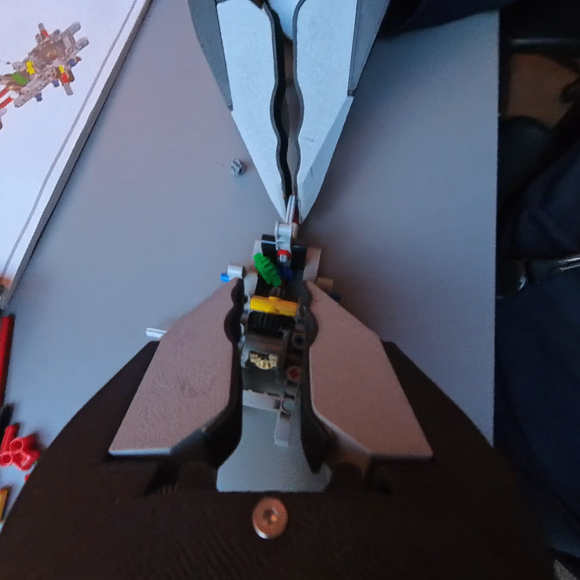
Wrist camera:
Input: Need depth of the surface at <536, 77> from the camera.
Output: roughly 1.201 meters
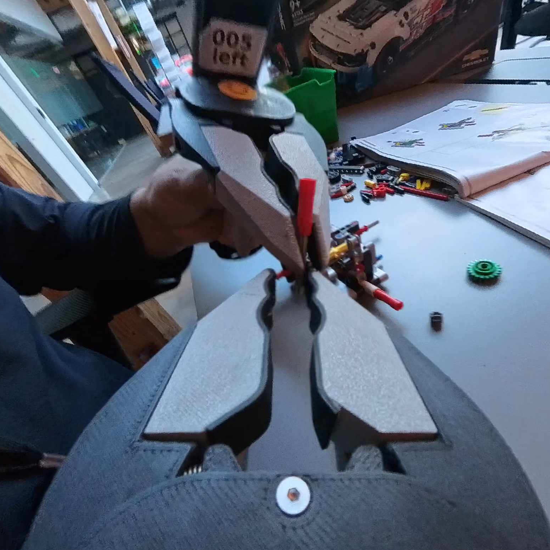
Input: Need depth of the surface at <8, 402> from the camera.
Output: roughly 0.188 meters
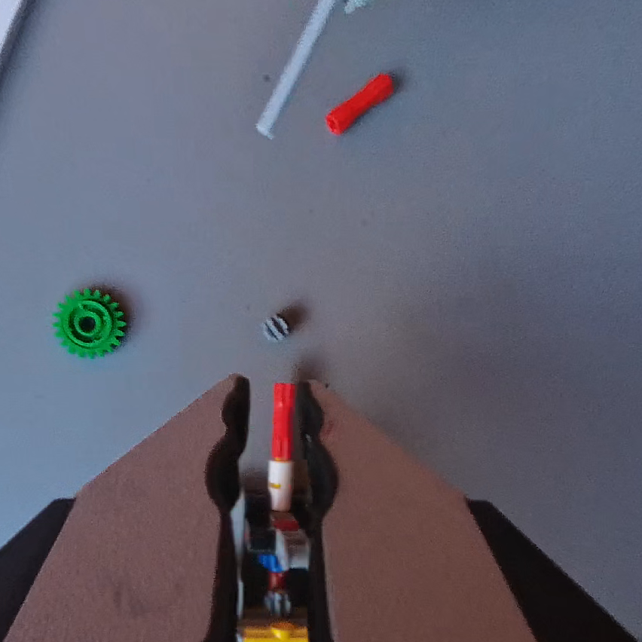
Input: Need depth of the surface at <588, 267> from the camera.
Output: roughly 0.238 meters
